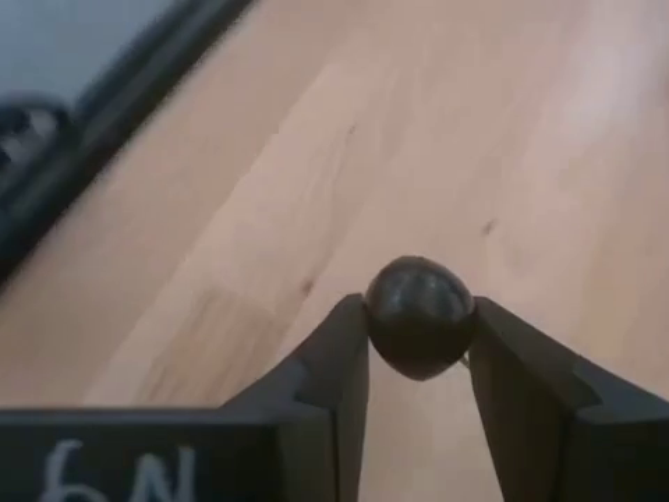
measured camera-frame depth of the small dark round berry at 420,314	3.5 in.
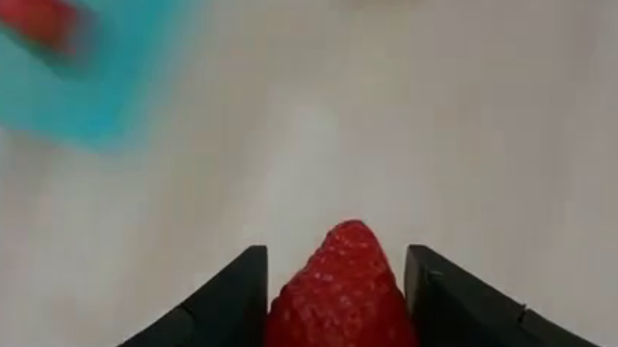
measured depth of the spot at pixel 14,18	8.6 in.
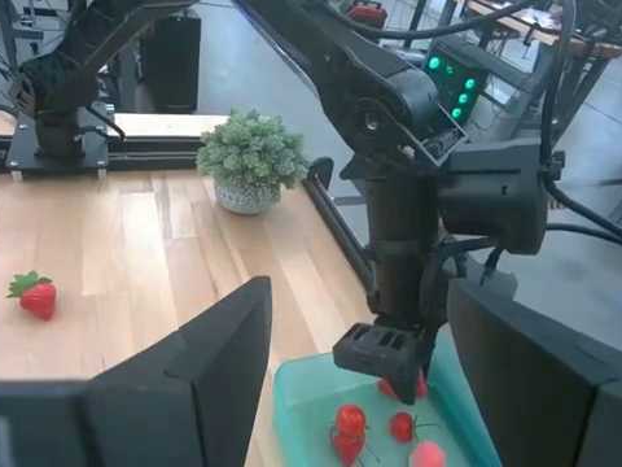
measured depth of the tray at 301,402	16.4 in.
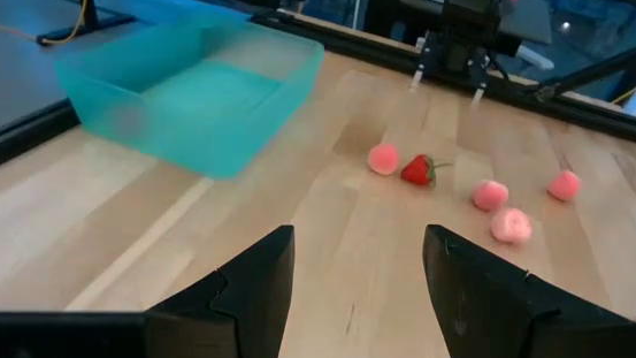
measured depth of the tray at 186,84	18.9 in.
